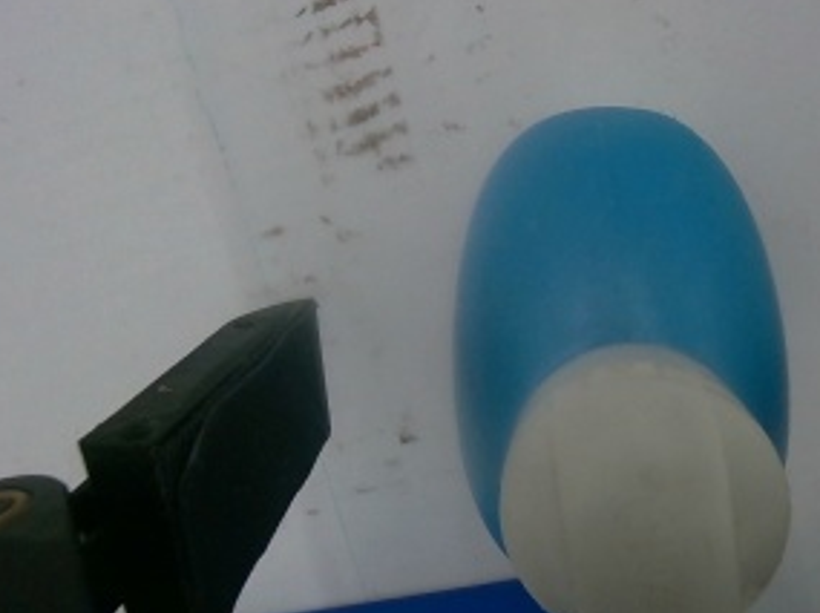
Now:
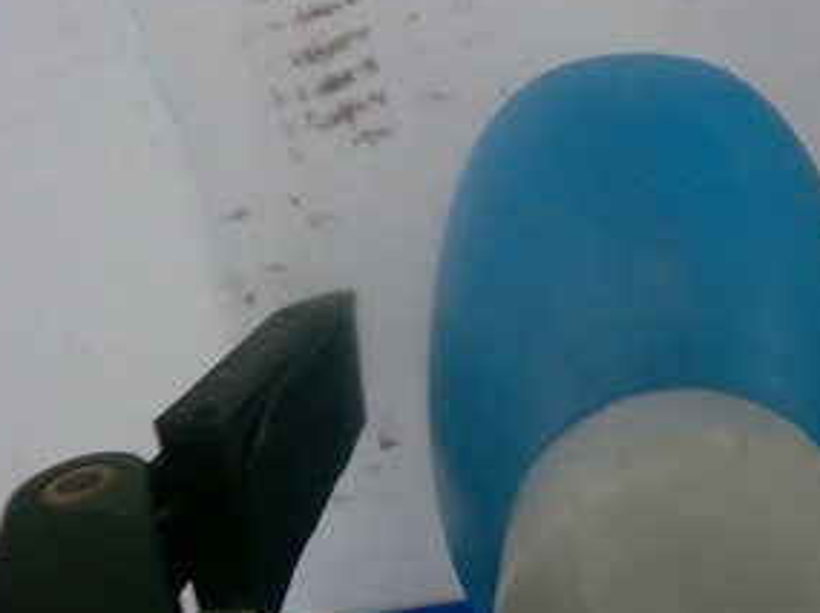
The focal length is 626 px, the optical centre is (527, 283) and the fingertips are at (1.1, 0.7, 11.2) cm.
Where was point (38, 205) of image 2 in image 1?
[97, 225]
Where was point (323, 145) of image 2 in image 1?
[351, 170]
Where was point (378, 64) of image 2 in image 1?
[400, 99]
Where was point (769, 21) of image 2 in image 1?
[746, 59]
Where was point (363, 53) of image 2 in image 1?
[387, 89]
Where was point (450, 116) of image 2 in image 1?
[463, 144]
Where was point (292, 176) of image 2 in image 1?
[322, 198]
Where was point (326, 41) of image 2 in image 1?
[354, 79]
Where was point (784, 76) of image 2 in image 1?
[759, 106]
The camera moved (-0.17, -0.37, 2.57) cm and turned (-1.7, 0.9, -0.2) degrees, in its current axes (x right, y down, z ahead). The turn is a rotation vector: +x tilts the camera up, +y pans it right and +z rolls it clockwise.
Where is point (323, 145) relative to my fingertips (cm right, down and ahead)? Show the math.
Same point in image 1: (351, 170)
Lens distortion: small
Without the rotation = (351, 170) rotated by (1.7, -0.9, 0.2) degrees = (340, 150)
Disparity in x = 340 - 323 = 17 px
Pixels from centre = 340 - 527 = -187 px
Depth = (focal length * move right - pixels from centre * move ahead) / disparity = (626 * (-0.17) - (-187) * 2.57) / 17 = (-106.42 - (-480.59)) / 17 = 374.17 / 17 = 22.0 cm
Right of the camera = (x - centre x) * depth / focal length = (323 - 527) * 22.0 / 626 = -7.2 cm
Down from the camera = (y - centre y) * depth / focal length = (145 - 283) * 22.0 / 626 = -4.8 cm
From the fingertips = (right, down, depth) - fingertips = (-7.2, -4.8, 22.0) - (1.1, 0.7, 11.2) = (-8.3, -5.5, 10.8) cm
Would the fingertips close on that exact spot? no
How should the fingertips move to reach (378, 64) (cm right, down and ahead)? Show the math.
Same point in image 1: (400, 99)
Lens distortion: small
Without the rotation = (400, 99) rotated by (1.7, -0.9, 0.2) degrees = (389, 78)
Disparity in y = 78 - 64 = 14 px
Pixels from centre = 78 - 283 = -205 px
Depth = (focal length * move down - pixels from centre * move ahead) / disparity = (626 * (-0.37) - (-205) * 2.57) / 14 = (-231.62 - (-526.85)) / 14 = 295.23 / 14 = 21.1 cm
Right of the camera = (x - centre x) * depth / focal length = (378 - 527) * 21.1 / 626 = -5.0 cm
Down from the camera = (y - centre y) * depth / focal length = (64 - 283) * 21.1 / 626 = -7.4 cm
From the fingertips = (right, down, depth) - fingertips = (-5.0, -7.4, 21.1) - (1.1, 0.7, 11.2) = (-6.1, -8.1, 9.9) cm
Would the fingertips close on that exact spot? no
